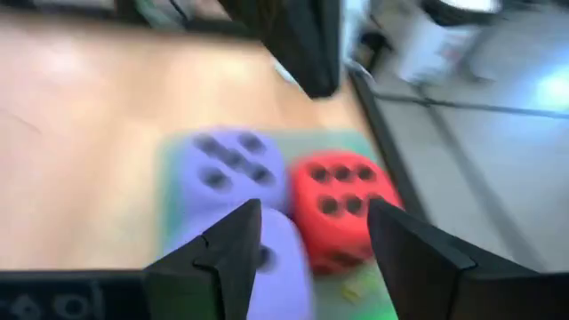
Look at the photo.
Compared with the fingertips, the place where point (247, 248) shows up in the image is lower.
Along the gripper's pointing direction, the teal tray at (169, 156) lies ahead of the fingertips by 20 cm.
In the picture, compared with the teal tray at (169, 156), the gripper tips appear lower.
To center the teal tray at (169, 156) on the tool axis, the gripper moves 13 cm to the left and 4 cm down.
